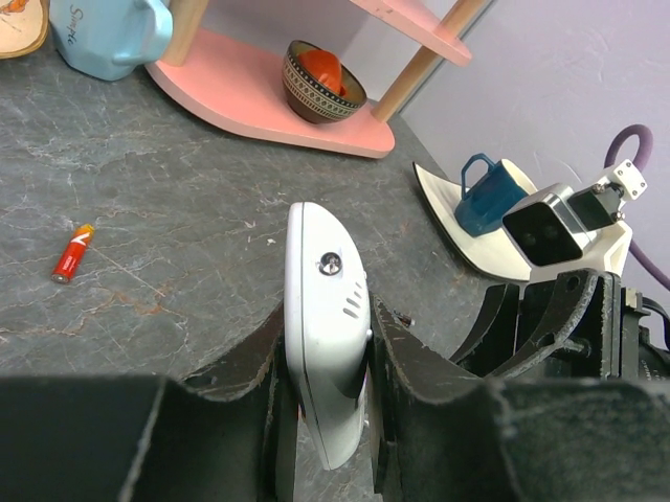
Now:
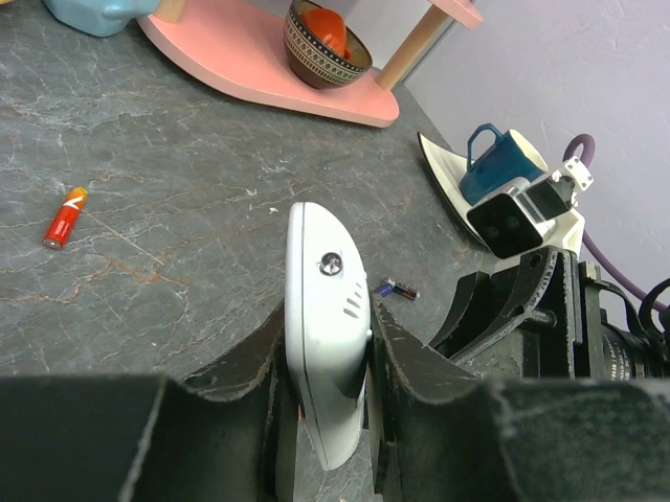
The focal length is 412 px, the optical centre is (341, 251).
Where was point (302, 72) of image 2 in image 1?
[299, 109]
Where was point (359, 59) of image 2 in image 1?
[354, 95]
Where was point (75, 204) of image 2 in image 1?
[82, 240]
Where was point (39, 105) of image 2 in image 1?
[51, 146]
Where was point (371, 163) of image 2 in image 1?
[367, 193]
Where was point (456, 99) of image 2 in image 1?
[451, 129]
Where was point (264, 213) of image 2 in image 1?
[262, 245]
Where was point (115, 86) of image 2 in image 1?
[122, 126]
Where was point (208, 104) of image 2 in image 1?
[210, 140]
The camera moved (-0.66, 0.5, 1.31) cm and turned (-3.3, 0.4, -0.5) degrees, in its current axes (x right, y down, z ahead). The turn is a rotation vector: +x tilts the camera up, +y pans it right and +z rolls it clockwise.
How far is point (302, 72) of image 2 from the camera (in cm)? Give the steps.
In image 1: (299, 109)
Lens distortion: small
Corrected for the turn = (299, 109) rotated by (3.3, -0.4, 0.5) degrees = (297, 81)
Shift in y = 81 − 72 = 9 px, too small to triangulate
Depth ≈ 46.8 cm
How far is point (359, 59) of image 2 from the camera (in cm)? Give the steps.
In image 1: (354, 95)
Lens distortion: small
Corrected for the turn = (354, 95) rotated by (3.3, -0.4, 0.5) degrees = (353, 67)
Shift in y = 67 − 59 = 8 px, too small to triangulate
Depth ≈ 48.9 cm
